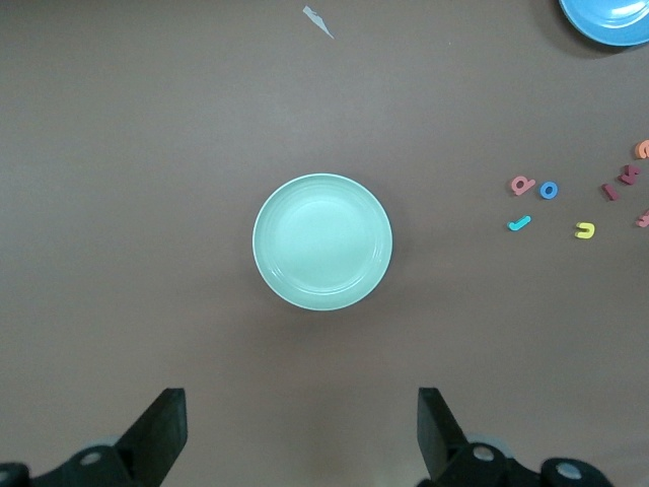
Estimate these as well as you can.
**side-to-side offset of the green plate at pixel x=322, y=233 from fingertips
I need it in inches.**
It comes to 0.1 in right.

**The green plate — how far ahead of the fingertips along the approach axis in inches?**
Looks like 16.4 in.

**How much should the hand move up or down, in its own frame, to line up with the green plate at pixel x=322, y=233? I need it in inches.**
Move the gripper 1.8 in up.

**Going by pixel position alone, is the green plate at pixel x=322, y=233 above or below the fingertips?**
In the image, the green plate at pixel x=322, y=233 is above the fingertips.

